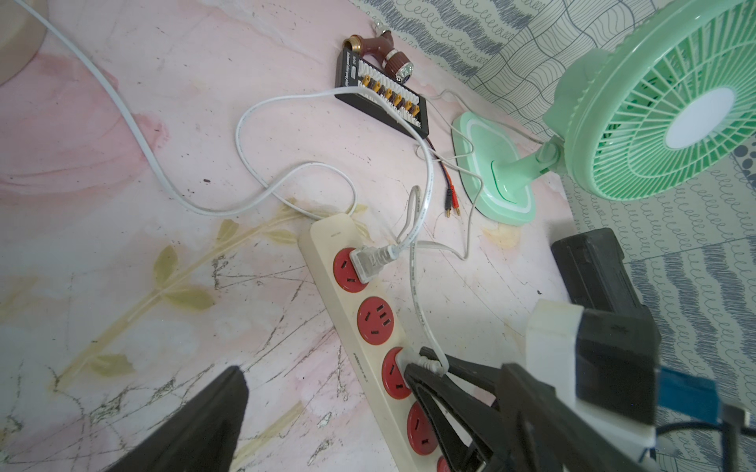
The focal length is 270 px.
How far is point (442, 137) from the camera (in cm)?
43.9
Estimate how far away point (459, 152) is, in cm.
43.5
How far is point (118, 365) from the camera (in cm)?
15.6
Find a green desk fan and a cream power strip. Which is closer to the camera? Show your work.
Green desk fan: pixel (652, 110), depth ≈ 26.7 cm
Cream power strip: pixel (358, 305), depth ≈ 22.4 cm
Depths: 22.4 < 26.7
Answer: cream power strip
